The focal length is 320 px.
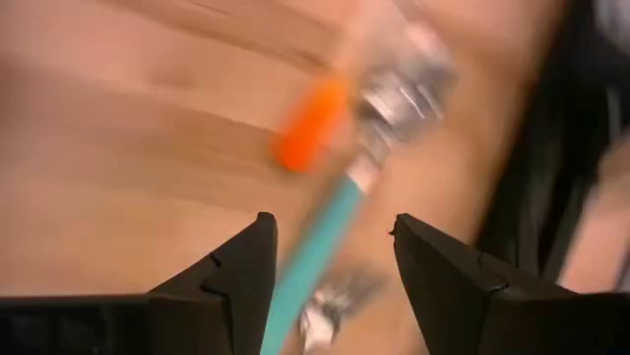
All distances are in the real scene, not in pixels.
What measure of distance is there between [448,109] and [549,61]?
0.10 m

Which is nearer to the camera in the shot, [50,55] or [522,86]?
[50,55]

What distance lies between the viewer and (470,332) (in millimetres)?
65

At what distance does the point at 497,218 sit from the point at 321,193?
0.494 ft

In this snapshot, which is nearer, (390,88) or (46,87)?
(46,87)

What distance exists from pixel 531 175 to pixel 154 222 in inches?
10.68

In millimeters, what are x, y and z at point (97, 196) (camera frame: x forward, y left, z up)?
(161, 110, -10)

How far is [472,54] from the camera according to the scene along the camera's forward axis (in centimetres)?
22.7

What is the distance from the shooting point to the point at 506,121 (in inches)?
9.84

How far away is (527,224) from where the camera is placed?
25.8 cm

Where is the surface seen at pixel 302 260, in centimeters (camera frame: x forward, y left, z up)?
(20.4, 0.7, -5.3)

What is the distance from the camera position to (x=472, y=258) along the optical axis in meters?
0.07

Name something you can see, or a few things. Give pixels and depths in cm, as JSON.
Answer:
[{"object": "teal-handled utensil", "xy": [315, 246], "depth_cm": 20.4}]

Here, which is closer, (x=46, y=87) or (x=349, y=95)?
(x=46, y=87)

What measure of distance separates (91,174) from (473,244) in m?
0.27

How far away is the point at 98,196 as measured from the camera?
161 mm

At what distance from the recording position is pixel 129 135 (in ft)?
0.53

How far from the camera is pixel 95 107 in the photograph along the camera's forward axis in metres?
0.15
